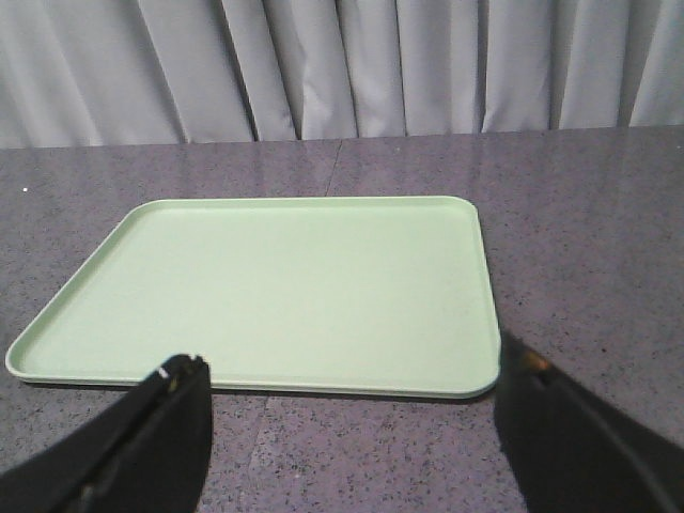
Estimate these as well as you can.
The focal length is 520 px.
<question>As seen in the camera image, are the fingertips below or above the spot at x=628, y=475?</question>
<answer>above</answer>
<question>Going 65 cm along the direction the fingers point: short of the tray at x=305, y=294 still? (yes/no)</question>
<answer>no</answer>
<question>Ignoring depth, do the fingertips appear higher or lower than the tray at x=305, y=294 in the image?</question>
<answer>lower</answer>
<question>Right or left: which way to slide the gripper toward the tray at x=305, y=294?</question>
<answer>left</answer>
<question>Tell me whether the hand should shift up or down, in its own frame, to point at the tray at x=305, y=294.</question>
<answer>down</answer>
